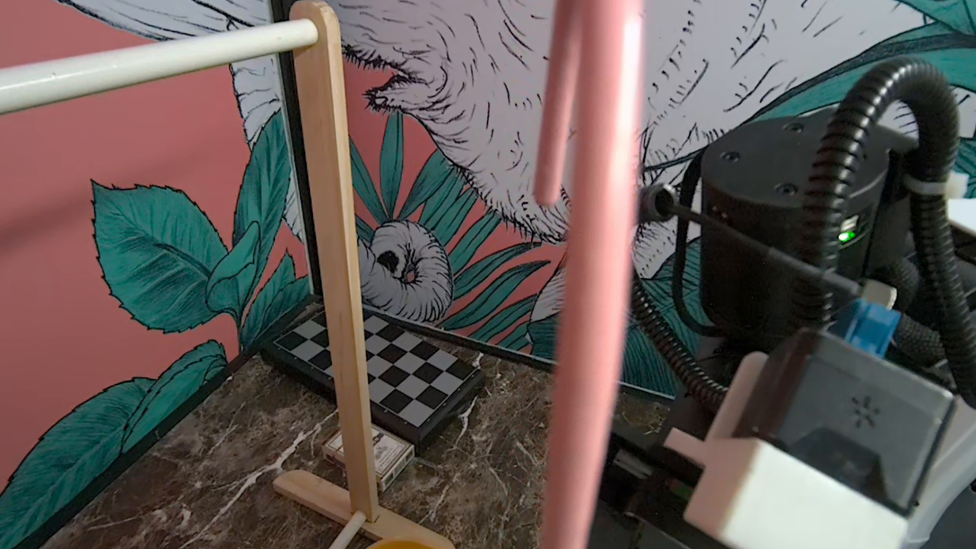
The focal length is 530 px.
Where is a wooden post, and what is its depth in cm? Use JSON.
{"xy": [319, 59], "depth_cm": 31.6}
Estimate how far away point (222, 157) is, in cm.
68.6
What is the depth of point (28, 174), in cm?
48.7
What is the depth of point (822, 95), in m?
0.57
